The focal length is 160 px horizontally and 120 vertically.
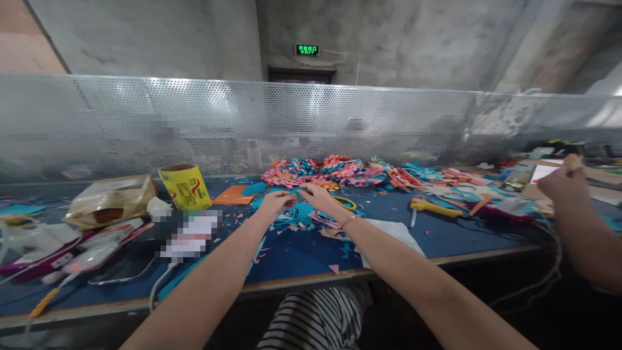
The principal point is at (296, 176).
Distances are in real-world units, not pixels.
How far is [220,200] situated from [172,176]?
0.605 feet

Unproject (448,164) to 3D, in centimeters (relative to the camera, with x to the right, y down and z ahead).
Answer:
(89.6, -9.7, 92.6)

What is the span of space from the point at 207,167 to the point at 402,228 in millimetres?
863

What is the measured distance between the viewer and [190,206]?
1.410 feet

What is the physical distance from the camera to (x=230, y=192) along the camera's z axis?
0.576 metres

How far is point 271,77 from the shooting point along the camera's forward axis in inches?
81.04

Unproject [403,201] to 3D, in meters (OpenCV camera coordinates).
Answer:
(0.348, 0.104, 0.511)

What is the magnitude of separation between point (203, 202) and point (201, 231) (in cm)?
12.0

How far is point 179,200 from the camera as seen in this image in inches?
16.36

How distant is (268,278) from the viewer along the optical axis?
10.02 inches

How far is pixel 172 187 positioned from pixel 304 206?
13.99 inches

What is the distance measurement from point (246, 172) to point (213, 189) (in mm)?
214

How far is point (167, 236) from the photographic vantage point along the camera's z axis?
31.9 cm

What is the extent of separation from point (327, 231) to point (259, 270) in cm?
16.9

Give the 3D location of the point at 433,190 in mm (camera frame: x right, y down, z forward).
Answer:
(515, 68, 588)

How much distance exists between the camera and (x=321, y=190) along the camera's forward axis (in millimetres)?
367

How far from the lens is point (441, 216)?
16.72 inches

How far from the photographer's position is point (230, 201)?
1.697 ft
